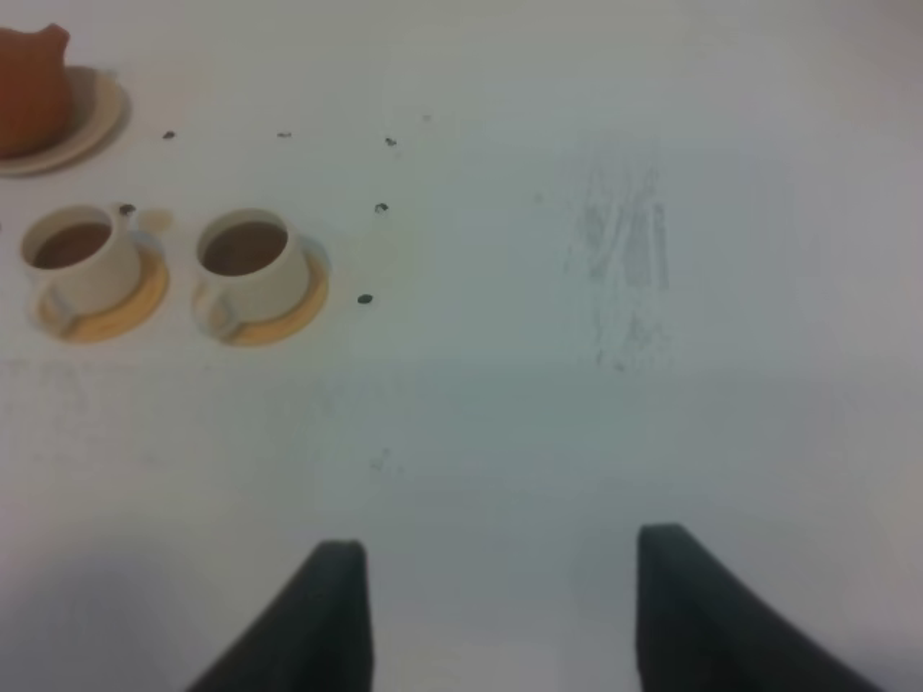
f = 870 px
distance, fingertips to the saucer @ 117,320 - 16 in
